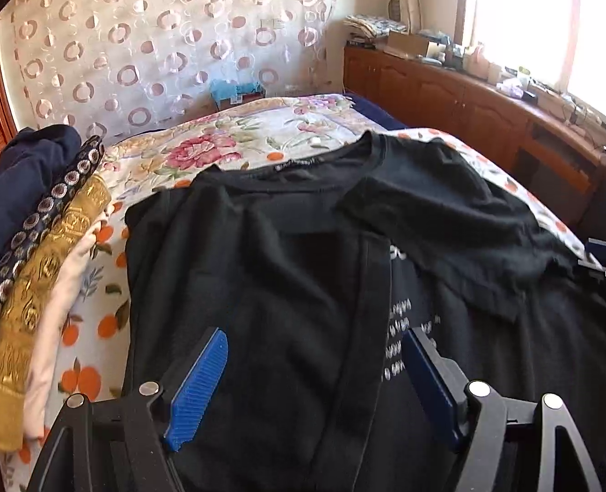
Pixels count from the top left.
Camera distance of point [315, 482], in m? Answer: 0.101
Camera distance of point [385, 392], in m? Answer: 0.135
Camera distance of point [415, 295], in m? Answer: 0.181
